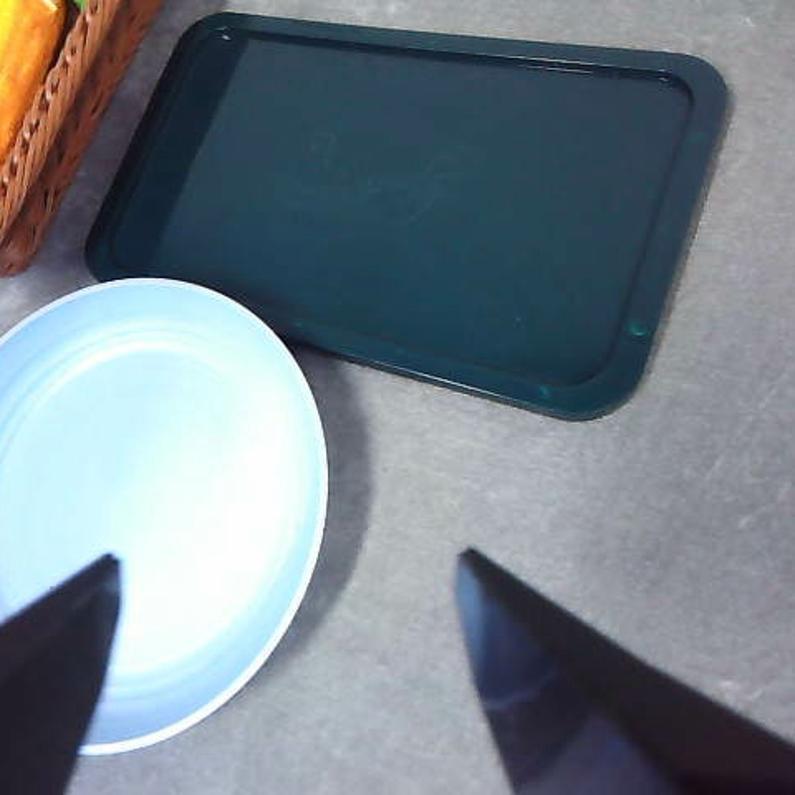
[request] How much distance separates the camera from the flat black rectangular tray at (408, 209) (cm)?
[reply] 33.3cm
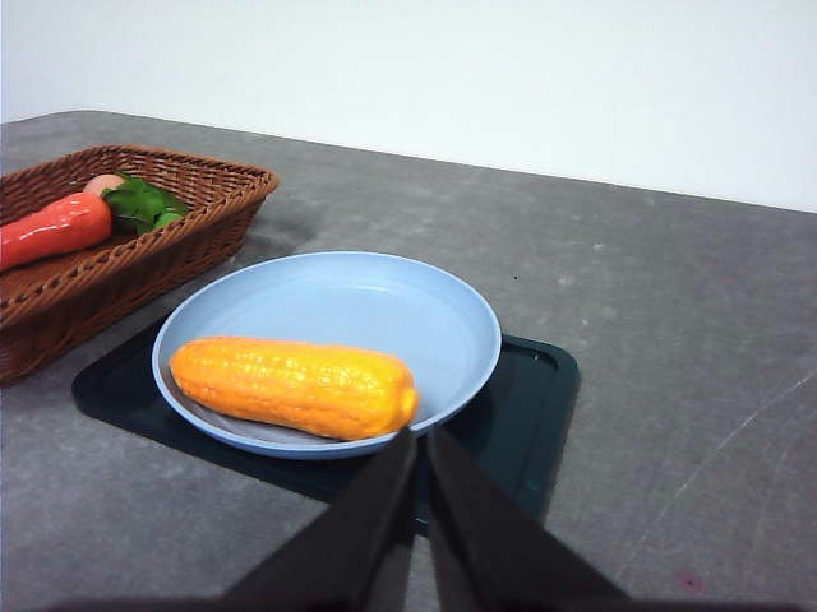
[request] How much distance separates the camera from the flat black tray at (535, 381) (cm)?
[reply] 35.1cm
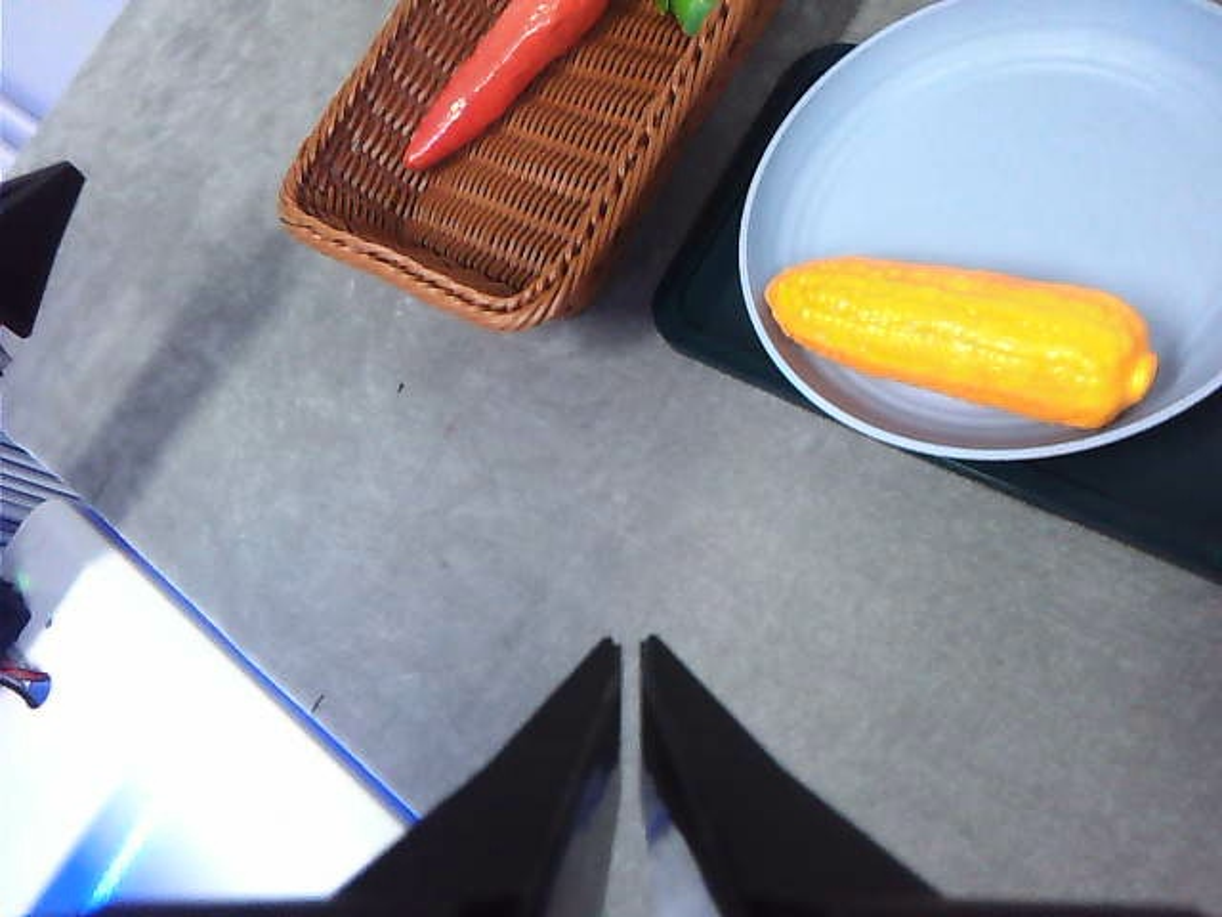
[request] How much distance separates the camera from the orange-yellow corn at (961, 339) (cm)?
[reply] 29.0cm
